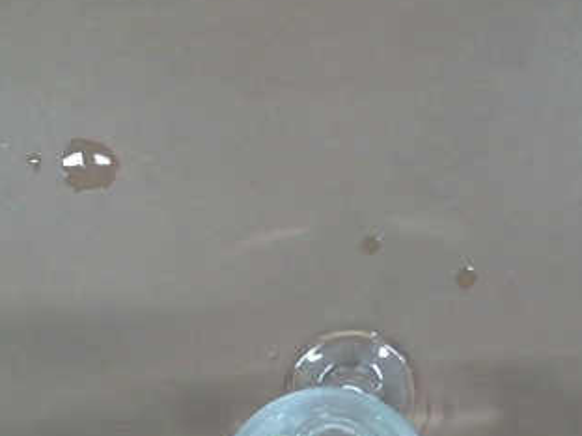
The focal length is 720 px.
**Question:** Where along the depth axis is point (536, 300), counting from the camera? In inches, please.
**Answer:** 14.3 in.

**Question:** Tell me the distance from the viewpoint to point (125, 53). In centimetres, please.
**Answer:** 39.5 cm.

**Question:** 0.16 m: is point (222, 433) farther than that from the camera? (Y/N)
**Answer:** Y.

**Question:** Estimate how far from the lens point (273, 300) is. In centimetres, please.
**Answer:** 38.5 cm.

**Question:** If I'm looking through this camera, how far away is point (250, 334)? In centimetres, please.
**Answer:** 38.7 cm.

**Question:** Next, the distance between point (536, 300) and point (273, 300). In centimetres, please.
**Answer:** 13.8 cm.

